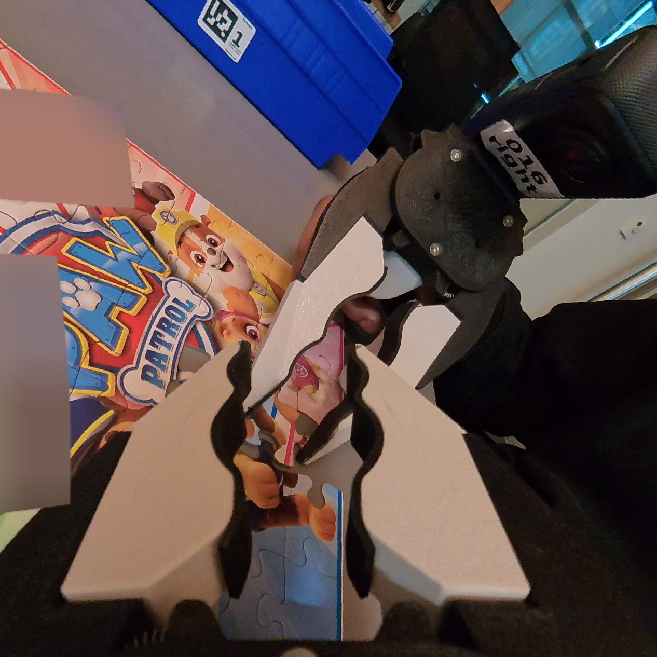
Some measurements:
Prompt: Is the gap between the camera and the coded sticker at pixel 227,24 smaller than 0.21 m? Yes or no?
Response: no

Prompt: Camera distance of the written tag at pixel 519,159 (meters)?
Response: 0.190

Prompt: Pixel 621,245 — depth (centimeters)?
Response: 288.3

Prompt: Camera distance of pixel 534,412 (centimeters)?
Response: 38.3

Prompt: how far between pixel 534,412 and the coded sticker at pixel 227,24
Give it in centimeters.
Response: 42.0

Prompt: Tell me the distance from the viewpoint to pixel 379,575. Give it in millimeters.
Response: 67

